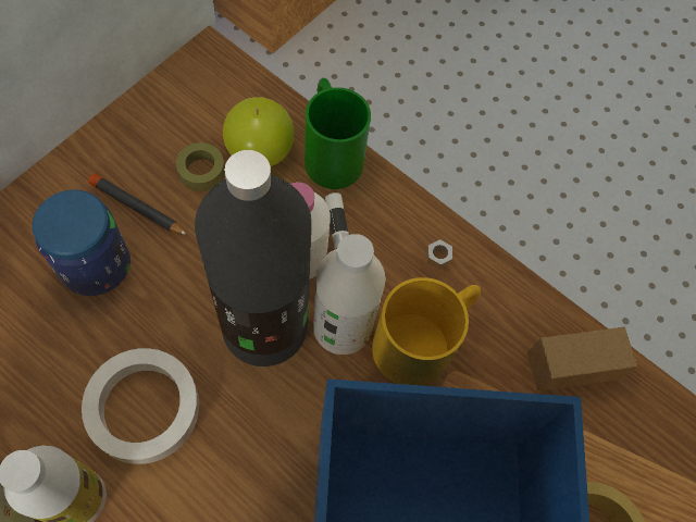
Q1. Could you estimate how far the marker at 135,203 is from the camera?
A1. about 82.3cm

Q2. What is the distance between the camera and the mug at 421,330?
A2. about 79.4cm

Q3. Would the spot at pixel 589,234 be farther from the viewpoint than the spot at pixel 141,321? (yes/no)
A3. yes

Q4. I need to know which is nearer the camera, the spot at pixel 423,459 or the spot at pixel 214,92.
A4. the spot at pixel 423,459

